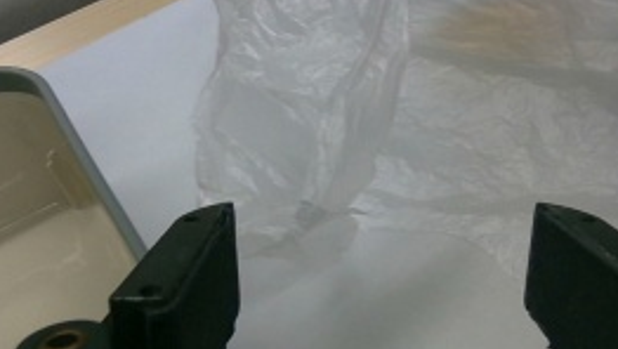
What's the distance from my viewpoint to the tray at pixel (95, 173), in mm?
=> 197
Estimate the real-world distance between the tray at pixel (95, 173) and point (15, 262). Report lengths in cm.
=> 12.0
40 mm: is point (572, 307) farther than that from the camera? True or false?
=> True.
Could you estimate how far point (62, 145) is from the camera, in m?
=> 0.269
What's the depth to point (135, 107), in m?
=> 0.355
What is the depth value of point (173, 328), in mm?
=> 69
